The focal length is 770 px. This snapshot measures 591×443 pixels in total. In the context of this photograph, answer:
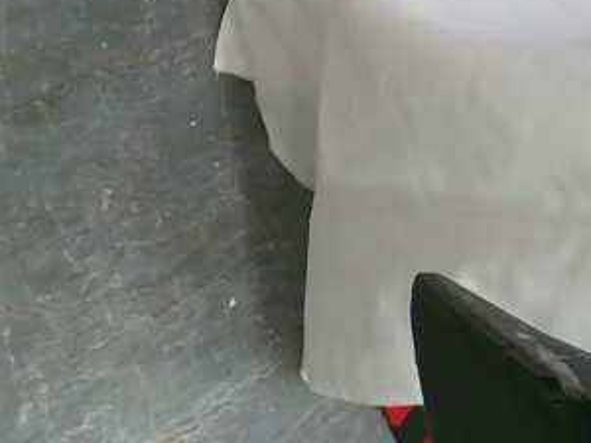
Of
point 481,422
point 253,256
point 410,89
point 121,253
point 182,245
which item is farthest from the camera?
point 253,256

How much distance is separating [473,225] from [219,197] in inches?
5.66

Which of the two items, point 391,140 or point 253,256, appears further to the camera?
point 253,256

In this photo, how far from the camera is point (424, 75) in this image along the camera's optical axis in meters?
0.324

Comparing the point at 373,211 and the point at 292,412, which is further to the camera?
the point at 292,412

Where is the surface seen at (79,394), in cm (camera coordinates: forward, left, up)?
(34.1, 9.7, -7.8)

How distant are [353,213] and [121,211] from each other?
0.109 m

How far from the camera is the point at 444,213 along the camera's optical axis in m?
0.323

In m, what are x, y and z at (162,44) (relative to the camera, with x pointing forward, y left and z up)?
(0.382, 0.068, 0.090)

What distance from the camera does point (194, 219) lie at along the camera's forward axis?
392 mm

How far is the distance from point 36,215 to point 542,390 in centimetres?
27.3

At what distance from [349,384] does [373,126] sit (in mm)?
127

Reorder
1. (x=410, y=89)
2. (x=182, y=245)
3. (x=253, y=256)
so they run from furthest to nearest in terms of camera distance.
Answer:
(x=253, y=256) → (x=182, y=245) → (x=410, y=89)

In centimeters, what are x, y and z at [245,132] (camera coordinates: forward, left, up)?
(42.1, 2.8, 4.9)

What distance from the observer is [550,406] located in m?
0.094

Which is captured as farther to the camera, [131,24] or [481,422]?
[131,24]

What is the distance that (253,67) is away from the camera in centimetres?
41.9

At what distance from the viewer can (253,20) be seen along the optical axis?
40.6 centimetres

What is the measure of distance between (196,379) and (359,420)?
134 millimetres

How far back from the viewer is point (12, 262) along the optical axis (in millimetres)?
319

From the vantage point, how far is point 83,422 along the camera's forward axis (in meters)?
0.342

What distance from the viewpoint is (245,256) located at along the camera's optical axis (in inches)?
16.43
